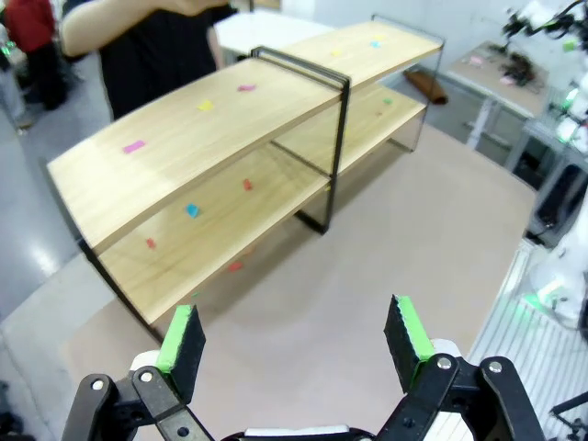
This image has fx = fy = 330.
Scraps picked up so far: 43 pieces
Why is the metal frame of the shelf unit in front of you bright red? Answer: The shelf unit's metal frame is black, not bright red.
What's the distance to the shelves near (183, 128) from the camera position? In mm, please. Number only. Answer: 401
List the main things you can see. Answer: Shelf unit, colored scraps, a person, tables, gripper fingers
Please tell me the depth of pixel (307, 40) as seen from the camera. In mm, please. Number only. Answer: 599
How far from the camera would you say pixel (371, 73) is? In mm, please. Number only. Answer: 517
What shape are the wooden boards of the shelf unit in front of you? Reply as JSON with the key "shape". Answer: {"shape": "rectangular"}
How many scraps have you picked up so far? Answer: 43 pieces
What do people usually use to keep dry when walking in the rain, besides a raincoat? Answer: An umbrella
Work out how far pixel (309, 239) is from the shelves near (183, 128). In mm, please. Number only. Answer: 396
